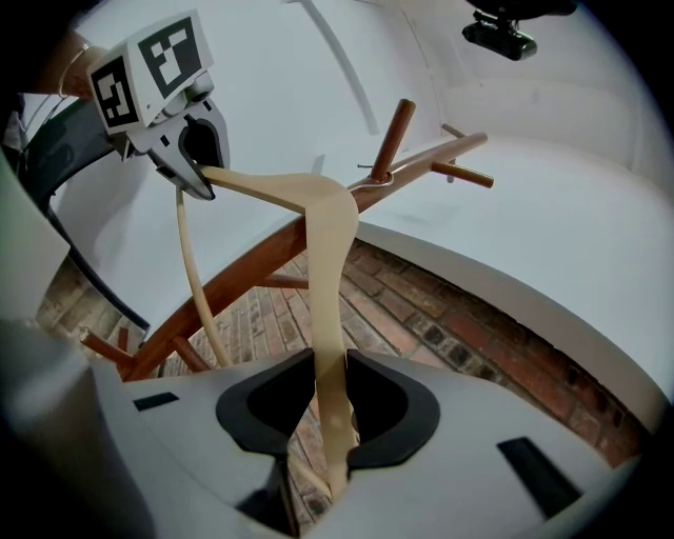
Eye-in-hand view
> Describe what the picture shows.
Two grippers handle a long tan strap beside a brown wooden pole with pegs, with white surfaces and brickwork in the background.
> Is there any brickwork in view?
Yes, there is.
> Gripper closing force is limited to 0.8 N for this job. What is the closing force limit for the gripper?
0.8 N
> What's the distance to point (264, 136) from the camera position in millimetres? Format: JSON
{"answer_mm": 638}
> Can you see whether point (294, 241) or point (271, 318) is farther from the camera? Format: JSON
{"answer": "point (271, 318)"}
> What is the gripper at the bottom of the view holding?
It is holding a tan strap between its black jaws.
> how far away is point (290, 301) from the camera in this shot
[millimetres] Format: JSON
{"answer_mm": 570}
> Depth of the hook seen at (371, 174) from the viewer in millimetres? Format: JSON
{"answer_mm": 158}
